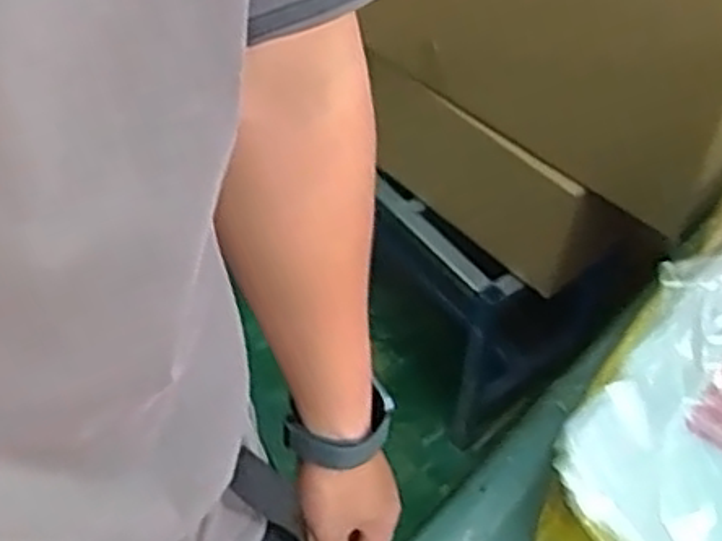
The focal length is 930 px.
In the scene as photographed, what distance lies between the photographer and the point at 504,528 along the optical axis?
0.70m

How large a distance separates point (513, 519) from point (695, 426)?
6.68 inches

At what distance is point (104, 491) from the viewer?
0.33 m

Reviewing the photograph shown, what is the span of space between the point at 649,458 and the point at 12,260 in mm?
541

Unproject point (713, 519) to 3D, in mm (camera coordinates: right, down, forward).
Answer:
(263, 186, 658)

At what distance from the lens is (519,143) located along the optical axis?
3.763ft

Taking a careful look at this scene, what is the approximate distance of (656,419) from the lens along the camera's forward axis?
706mm

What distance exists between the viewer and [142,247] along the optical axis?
0.27 m

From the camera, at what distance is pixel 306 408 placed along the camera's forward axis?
56.5 centimetres

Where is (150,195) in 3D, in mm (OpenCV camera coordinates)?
(-56, -20, 262)

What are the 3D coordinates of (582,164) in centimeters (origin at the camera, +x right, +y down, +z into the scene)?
(26.6, -12.4, 109.4)

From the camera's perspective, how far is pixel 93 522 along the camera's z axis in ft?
1.05

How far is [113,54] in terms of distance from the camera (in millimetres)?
232

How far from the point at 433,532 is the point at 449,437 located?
83.9cm

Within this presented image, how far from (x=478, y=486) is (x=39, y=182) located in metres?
0.55

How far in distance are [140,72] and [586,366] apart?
0.61 m

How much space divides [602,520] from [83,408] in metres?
0.41

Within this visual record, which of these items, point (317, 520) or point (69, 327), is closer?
point (69, 327)

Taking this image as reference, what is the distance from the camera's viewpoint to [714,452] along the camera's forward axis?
70.4cm
